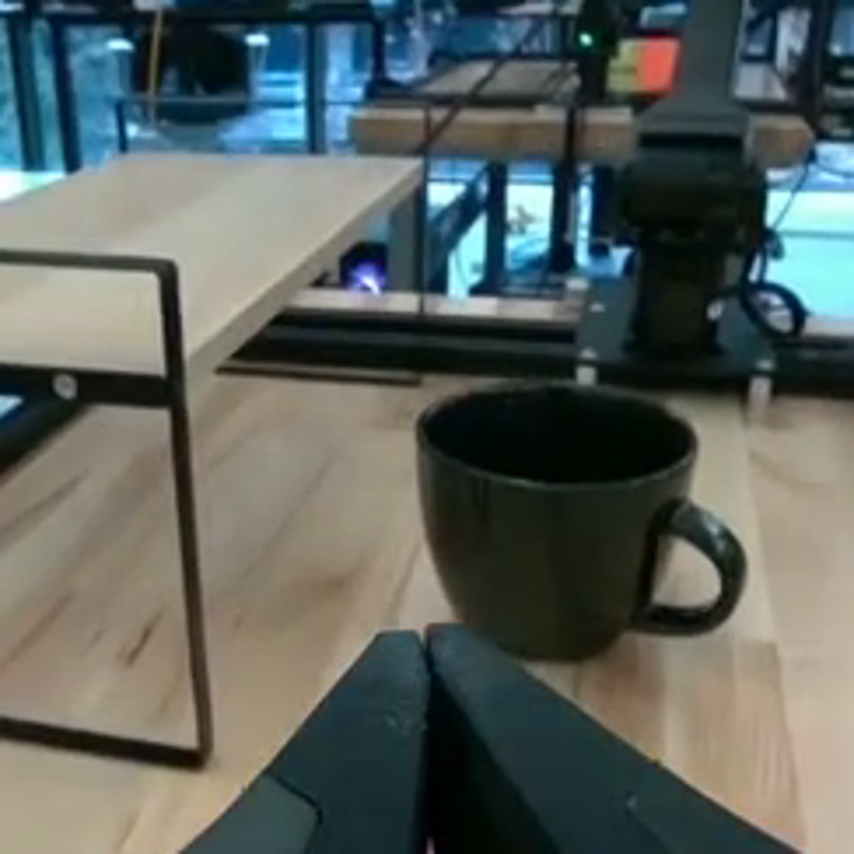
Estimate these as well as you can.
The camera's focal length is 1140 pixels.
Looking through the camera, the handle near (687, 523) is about 0.427 meters away.
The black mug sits 0.404 meters from the camera.
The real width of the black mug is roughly 0.099 meters.
